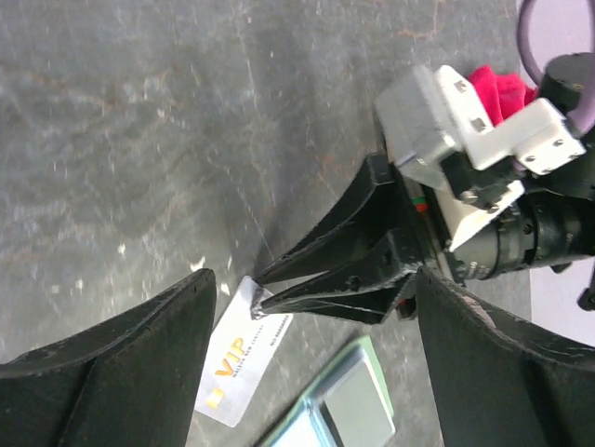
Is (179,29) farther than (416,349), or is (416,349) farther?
(416,349)

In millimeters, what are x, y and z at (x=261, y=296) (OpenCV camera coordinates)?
(-25, 51, 282)

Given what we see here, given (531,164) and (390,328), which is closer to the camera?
(531,164)

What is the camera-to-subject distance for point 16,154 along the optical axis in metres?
0.188

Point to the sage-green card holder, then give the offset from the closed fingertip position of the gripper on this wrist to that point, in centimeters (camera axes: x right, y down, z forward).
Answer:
(355, 401), offset (4.2, 12.7, 17.6)

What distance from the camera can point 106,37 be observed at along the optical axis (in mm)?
212

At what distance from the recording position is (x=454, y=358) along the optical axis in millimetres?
102

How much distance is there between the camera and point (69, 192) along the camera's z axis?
0.202 metres

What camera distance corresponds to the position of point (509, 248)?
21.2 cm

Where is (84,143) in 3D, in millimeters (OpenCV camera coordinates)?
(-106, -40, 206)

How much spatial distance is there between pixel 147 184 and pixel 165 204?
0.015 meters

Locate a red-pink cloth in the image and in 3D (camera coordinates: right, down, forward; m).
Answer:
[499, 88], at (0.268, -0.178, 0.517)

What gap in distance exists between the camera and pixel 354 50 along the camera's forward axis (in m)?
0.345

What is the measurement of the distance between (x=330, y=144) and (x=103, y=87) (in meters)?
0.171

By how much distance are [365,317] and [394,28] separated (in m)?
0.282

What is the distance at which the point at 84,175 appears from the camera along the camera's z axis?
8.12 inches

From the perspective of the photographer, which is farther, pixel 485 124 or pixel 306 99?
pixel 306 99

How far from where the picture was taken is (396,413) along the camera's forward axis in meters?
0.399

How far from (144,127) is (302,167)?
12.0cm
